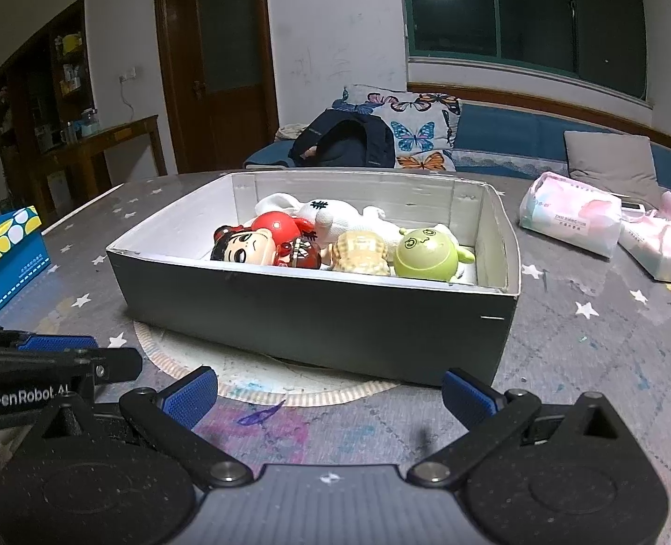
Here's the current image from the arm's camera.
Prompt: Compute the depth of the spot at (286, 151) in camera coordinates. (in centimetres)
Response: Approximately 137.0 cm.

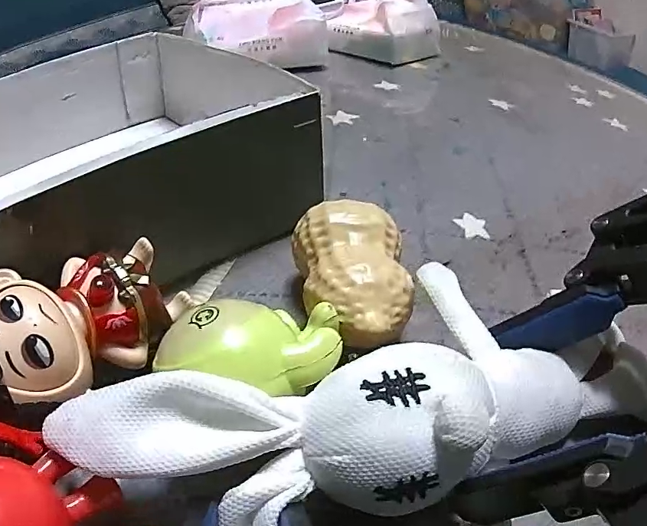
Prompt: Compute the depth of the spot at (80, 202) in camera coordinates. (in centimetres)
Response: Approximately 20.2 cm.

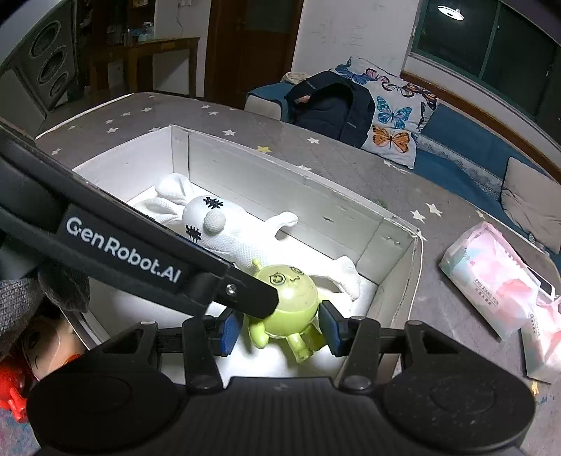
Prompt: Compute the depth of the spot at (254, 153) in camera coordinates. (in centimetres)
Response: Approximately 22.9 cm.

